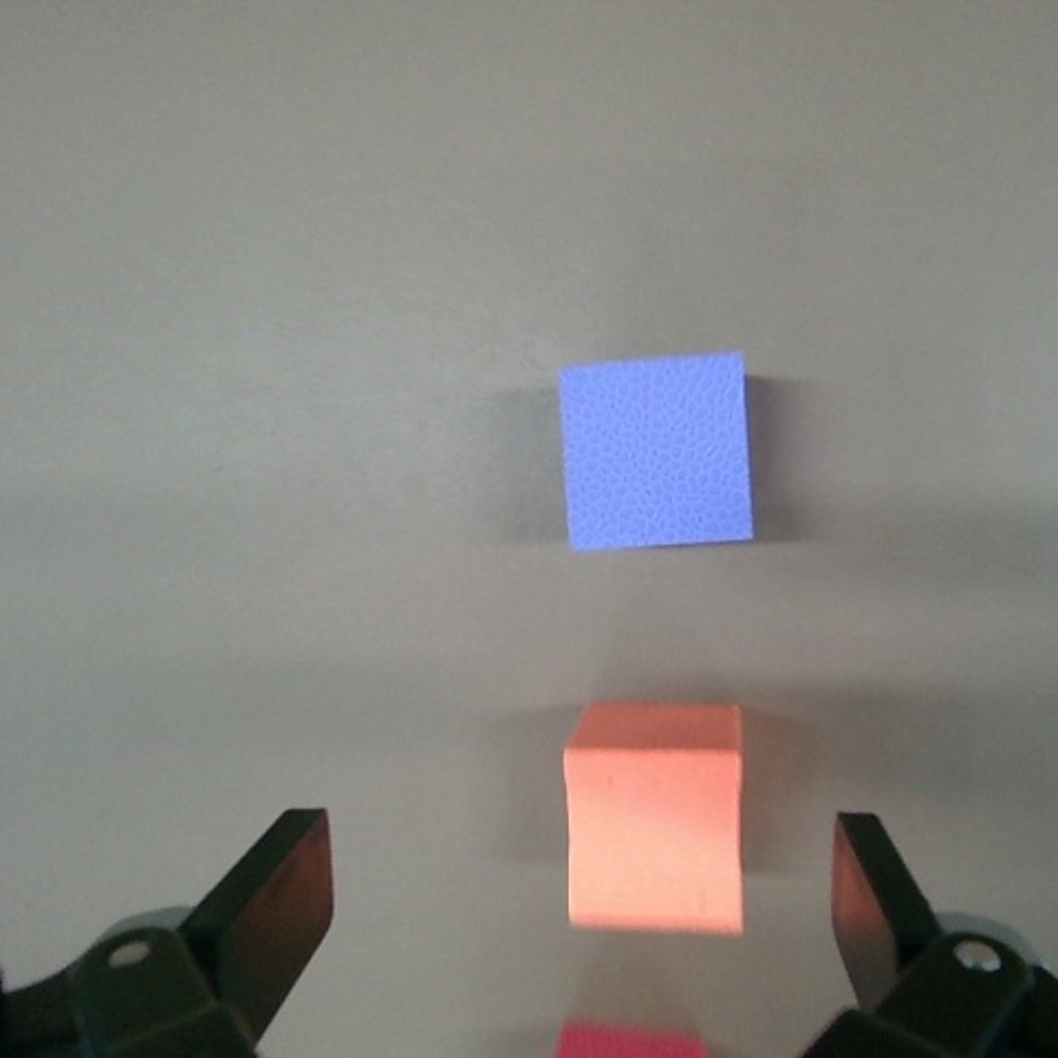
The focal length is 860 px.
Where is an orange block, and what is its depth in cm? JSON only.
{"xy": [655, 818], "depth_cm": 29.0}
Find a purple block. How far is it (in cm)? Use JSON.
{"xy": [657, 450], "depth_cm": 27.5}
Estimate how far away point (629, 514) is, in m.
0.28
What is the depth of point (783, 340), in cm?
32.6
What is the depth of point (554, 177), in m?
0.33
